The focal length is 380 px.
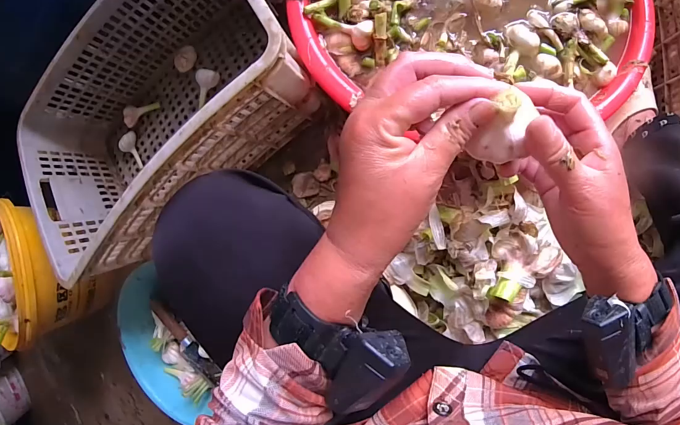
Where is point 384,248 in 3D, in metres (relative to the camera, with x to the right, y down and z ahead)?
(0.026, 0.021, 0.221)

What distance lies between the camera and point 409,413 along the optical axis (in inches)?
10.68

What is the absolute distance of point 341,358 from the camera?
23.3cm

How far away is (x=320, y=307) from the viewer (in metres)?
0.235

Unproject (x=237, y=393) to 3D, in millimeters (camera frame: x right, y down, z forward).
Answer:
(-86, 131, 258)

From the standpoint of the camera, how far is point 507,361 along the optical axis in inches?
13.87

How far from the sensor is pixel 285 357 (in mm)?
235

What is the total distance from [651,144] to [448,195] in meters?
0.329

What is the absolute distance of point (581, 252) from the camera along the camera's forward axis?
0.735 ft

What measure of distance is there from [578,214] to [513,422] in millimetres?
150

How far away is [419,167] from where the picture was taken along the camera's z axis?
0.211 meters

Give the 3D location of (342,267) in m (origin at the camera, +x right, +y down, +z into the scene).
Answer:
(0.001, 0.033, 0.227)

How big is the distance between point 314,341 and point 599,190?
0.208 meters

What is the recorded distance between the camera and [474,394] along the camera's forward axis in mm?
261

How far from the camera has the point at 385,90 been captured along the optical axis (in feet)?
0.723
